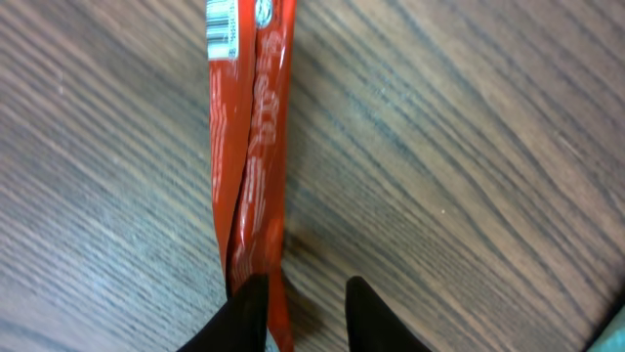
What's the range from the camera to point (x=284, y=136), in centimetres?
approximately 9.8 cm
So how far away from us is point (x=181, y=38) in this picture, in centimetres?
approximately 9.9 cm
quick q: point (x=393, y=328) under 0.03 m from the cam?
no
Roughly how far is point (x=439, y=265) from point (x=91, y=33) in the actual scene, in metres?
approximately 0.143 m
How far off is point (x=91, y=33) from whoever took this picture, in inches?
approximately 3.8 in
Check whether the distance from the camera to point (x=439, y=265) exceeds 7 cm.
yes
